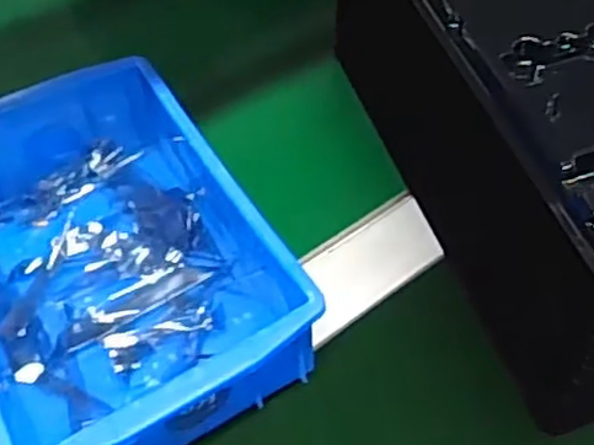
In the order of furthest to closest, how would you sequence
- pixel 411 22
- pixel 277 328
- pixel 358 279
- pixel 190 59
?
pixel 190 59, pixel 358 279, pixel 411 22, pixel 277 328

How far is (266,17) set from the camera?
1.763ft

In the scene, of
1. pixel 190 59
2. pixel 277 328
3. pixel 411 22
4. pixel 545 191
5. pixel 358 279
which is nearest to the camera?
pixel 545 191

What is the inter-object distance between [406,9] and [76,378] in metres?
0.23

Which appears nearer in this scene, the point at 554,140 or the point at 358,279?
the point at 554,140

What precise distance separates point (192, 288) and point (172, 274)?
13 mm

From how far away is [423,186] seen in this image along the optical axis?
43.6 centimetres

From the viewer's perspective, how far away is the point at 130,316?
401 mm

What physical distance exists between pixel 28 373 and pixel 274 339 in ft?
0.43

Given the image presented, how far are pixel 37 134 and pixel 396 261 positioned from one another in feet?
0.66

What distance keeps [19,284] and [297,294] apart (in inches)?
6.02

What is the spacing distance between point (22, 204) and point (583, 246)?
0.30m

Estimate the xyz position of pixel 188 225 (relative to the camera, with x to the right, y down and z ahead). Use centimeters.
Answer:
(-5.5, 0.1, 43.0)

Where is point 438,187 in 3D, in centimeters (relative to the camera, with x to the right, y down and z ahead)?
(7.6, -1.9, 41.7)

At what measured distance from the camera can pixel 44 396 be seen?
380mm

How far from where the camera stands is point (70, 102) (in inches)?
17.22

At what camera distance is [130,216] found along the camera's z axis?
1.440 ft

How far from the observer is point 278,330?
1.063 feet

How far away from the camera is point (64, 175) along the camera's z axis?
0.46 m

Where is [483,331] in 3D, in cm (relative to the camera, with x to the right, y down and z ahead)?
(9.6, 5.6, 39.6)

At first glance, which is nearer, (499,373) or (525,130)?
(525,130)

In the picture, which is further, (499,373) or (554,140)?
(499,373)

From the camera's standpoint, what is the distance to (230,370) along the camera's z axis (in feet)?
1.03
